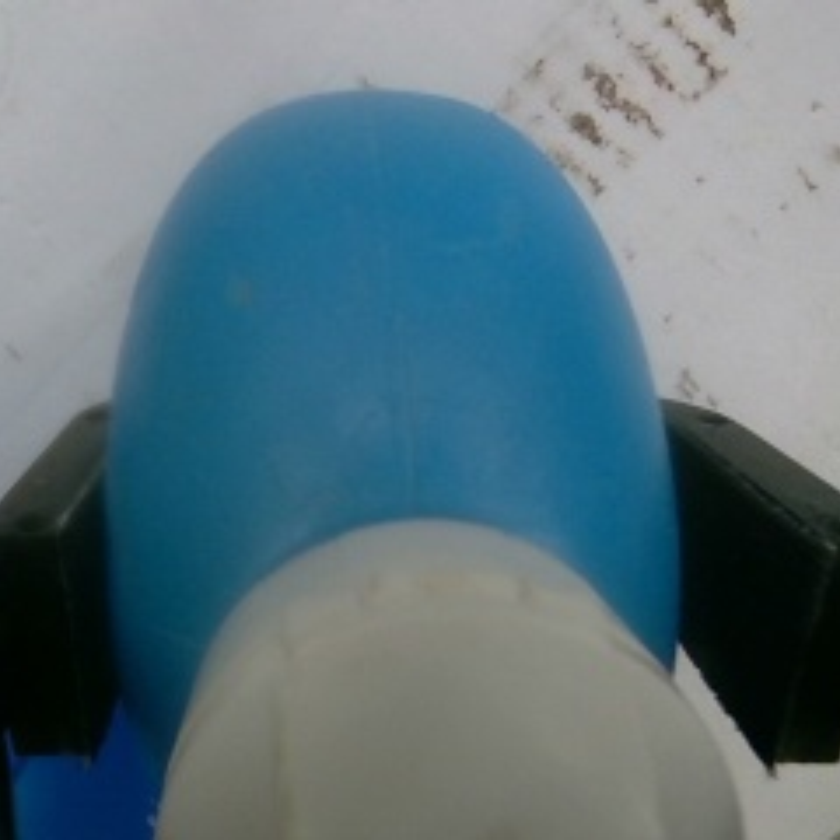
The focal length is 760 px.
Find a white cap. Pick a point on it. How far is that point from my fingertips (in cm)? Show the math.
Where the fingertips would meet: pixel (387, 471), depth ~ 11.4 cm
White cap: pixel (432, 694), depth ~ 3.4 cm
Ahead = object depth - fingertip depth = 3.4 - 11.4 = -8.0 cm
Right of the fingertips ~ -0.5 cm
Down from the fingertips ~ 0.5 cm
Total distance = sqrt(ahead**2 + right**2 + down**2) = sqrt((-8.0)**2 + (-0.5)**2 + 0.5**2) = 8.0 cm
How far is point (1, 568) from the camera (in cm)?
7.0
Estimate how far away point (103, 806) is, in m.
0.20
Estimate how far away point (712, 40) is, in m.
0.21
